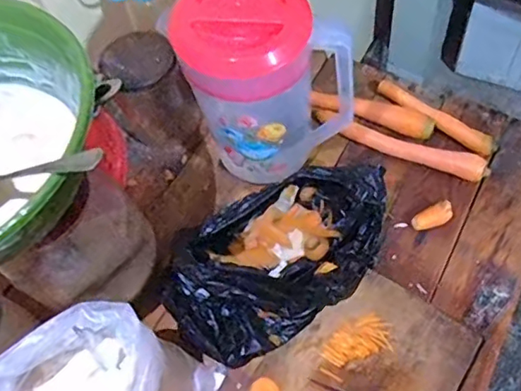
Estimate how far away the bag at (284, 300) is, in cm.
58.8
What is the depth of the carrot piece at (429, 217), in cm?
63.5
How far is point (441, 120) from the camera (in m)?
0.69
